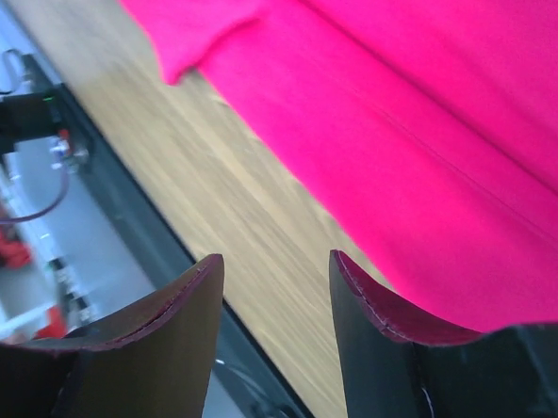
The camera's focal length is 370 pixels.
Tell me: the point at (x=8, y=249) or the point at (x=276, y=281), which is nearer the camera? The point at (x=276, y=281)
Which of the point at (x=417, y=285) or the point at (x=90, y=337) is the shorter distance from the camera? The point at (x=90, y=337)
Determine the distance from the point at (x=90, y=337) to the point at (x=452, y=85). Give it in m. About 0.171 m
